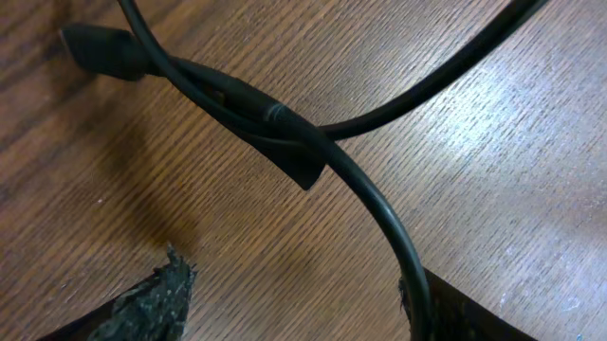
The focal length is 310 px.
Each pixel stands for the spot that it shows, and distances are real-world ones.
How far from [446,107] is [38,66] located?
14.0cm

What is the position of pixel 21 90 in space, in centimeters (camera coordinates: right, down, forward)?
(-8.2, -2.3, 8.8)

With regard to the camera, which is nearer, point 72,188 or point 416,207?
point 72,188

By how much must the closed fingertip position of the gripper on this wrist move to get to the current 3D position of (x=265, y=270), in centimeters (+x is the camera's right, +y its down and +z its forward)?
(-1.3, 0.3, 1.8)

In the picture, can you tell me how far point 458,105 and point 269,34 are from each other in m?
0.08

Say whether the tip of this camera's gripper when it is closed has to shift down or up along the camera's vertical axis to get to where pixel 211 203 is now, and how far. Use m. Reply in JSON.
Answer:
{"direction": "up", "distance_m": 0.023}

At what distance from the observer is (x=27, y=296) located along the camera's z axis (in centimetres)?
9.4

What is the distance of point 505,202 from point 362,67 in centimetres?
9.1

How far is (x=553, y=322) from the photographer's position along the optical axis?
156 mm

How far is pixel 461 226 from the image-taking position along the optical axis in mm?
134

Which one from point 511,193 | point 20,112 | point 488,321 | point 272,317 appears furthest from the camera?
point 511,193

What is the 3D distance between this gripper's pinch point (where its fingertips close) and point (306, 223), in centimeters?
2.5

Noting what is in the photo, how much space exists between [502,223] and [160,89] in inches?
5.96

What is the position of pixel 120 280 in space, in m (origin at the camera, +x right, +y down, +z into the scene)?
(-0.061, 0.036, 0.101)

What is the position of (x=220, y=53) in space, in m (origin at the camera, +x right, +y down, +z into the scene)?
(-0.028, -0.039, 0.101)

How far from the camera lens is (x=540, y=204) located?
145mm

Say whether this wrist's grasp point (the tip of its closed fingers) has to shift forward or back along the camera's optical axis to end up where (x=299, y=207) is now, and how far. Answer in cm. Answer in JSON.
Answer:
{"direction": "forward", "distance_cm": 1.9}

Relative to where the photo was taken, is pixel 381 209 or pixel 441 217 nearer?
pixel 381 209

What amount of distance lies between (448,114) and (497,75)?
0.03 metres

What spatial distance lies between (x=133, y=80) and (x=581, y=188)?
0.20m

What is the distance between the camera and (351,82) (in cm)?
11.4

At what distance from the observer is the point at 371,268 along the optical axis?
12.5 cm

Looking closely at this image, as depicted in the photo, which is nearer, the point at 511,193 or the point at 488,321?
the point at 488,321

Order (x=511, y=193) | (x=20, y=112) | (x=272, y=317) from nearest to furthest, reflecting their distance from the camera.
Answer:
(x=20, y=112), (x=272, y=317), (x=511, y=193)

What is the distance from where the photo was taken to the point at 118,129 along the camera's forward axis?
3.77 inches

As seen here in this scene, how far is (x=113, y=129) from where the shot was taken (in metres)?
0.10

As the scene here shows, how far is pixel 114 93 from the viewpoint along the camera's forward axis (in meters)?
0.09
